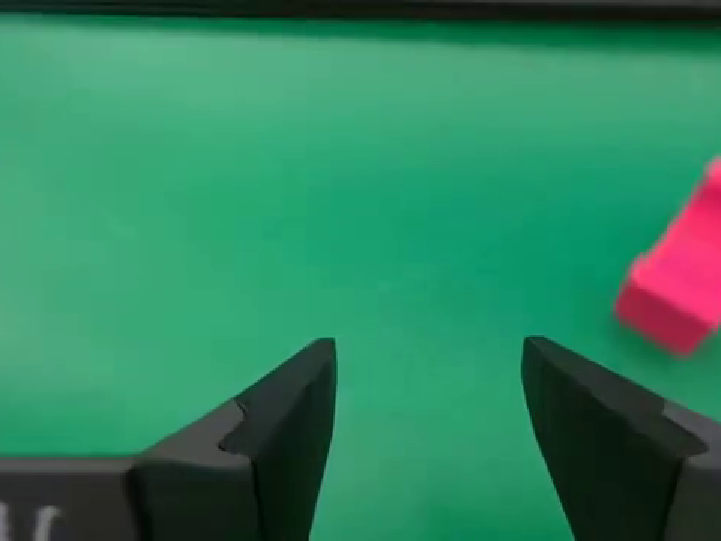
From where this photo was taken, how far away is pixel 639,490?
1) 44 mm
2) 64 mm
2)
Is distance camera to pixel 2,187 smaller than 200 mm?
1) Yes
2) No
2)
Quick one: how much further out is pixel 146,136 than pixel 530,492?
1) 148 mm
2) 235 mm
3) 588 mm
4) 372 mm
1)
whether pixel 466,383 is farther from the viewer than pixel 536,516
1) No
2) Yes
2)
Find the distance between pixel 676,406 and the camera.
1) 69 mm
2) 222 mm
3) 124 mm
1)
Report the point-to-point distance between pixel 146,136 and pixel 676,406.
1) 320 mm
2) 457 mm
1)
